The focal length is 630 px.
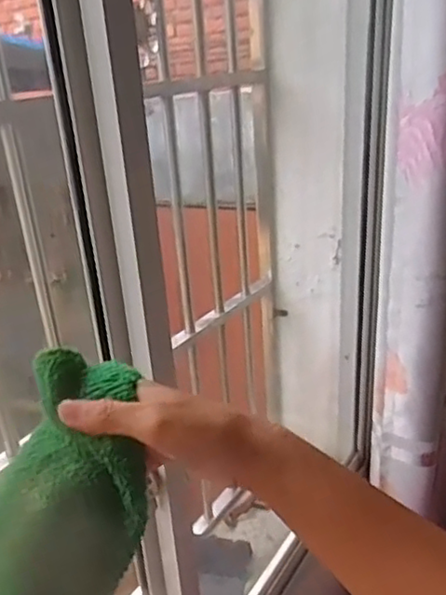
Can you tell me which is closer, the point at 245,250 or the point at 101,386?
the point at 101,386

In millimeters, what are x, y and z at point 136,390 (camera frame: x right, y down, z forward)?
(-52, 56, 368)

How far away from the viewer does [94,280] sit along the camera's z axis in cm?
66.5

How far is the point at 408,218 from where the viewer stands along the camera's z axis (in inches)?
49.02

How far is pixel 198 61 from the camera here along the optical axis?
1218 mm

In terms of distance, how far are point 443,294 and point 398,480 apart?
455 mm

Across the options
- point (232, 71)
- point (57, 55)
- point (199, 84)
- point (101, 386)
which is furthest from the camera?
point (232, 71)

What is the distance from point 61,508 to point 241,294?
1.145m

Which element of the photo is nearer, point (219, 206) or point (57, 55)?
point (57, 55)

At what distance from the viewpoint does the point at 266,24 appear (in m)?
1.395

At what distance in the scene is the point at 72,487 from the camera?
0.346m

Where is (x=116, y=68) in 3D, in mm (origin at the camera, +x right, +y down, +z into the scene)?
(-96, -201, 598)

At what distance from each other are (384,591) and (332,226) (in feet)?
3.836

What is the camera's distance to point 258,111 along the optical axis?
1.483 metres

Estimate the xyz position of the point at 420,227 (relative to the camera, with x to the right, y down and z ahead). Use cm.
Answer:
(37.2, -12.5, 123.9)

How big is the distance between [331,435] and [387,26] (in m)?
0.926

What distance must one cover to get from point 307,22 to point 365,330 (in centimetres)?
64.6

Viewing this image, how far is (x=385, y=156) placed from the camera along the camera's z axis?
1298 millimetres

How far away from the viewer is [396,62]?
1.207 m

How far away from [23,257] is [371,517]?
0.672 m

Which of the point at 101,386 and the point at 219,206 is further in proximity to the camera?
the point at 219,206

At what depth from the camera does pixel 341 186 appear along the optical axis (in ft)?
4.565

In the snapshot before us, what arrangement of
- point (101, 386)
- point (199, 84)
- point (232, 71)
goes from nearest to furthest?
point (101, 386) → point (199, 84) → point (232, 71)
